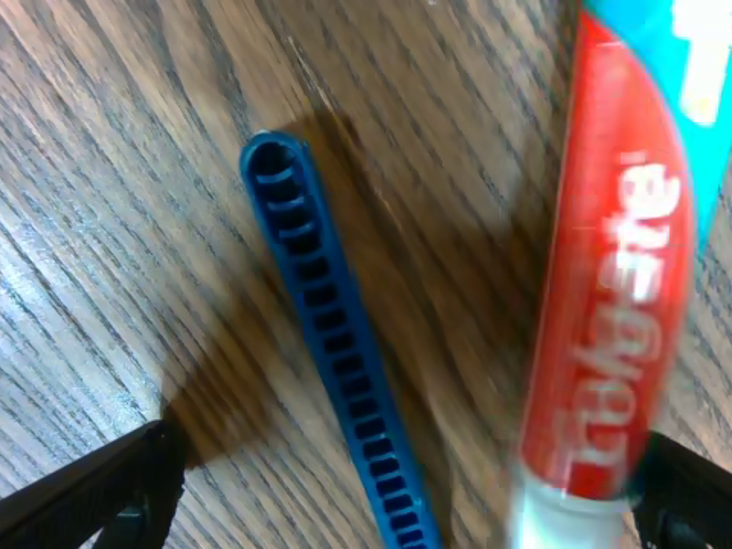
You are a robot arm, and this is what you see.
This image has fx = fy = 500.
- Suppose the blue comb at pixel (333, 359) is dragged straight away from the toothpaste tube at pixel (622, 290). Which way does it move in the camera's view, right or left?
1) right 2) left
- 2)
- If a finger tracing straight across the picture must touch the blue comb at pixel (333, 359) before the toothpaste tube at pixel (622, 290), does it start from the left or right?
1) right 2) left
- 2)
